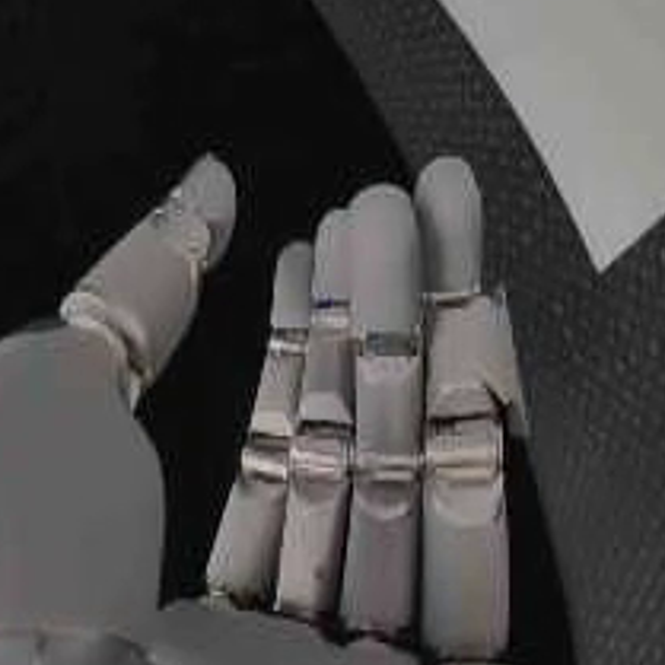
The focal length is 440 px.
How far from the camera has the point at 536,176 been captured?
0.22m

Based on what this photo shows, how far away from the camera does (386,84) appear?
34.3 centimetres

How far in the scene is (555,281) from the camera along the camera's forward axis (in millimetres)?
232

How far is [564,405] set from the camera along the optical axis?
25.0cm

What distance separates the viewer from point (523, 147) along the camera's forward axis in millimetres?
223

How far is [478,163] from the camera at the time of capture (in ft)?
0.88

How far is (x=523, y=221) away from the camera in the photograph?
24.4 centimetres

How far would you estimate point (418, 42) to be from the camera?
0.28 m
